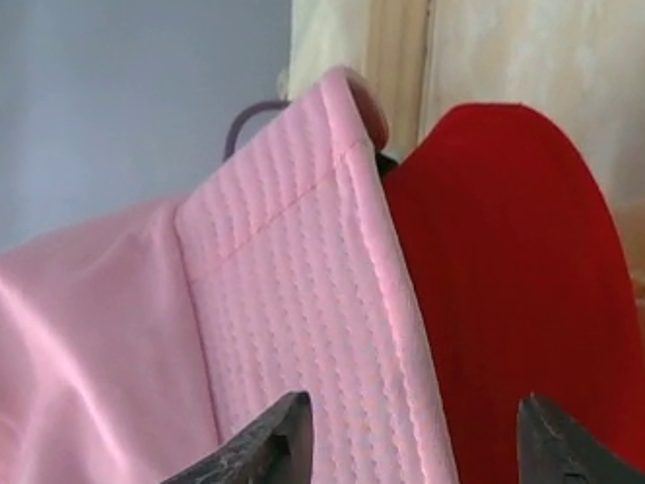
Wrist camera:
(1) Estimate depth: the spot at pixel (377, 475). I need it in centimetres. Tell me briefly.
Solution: In this image, the depth of the spot at pixel (377, 475) is roughly 17.5 cm.
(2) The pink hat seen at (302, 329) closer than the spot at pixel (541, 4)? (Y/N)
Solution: Y
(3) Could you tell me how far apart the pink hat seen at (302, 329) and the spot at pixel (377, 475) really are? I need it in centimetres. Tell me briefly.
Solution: Straight-line distance, the pink hat seen at (302, 329) to the spot at pixel (377, 475): 4.0 cm.
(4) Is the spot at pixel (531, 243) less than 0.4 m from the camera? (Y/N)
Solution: Y
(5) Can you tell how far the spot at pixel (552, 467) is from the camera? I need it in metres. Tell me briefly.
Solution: The range from the camera to the spot at pixel (552, 467) is 0.102 m.
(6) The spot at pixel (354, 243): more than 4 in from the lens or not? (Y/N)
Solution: Y
